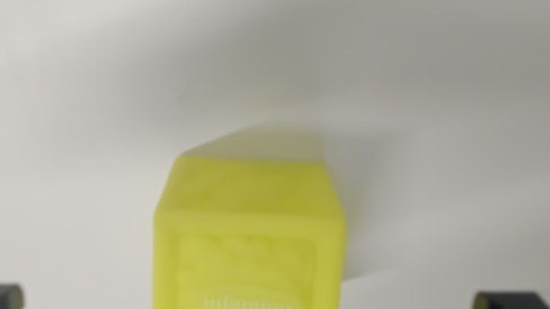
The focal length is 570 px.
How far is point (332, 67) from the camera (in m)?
0.198
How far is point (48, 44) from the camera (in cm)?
19.6
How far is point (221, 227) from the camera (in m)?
0.158
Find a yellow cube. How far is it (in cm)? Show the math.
Pixel: (250, 232)
Opposite edges: (154, 267), (341, 277)
Size in the image = √((341 - 154)² + (277 - 267)²) = 187 px
Real size ≈ 5.4 cm
Depth = focal length × real size / size in the image = 570 × 5.4 / 187 = 16.5 cm
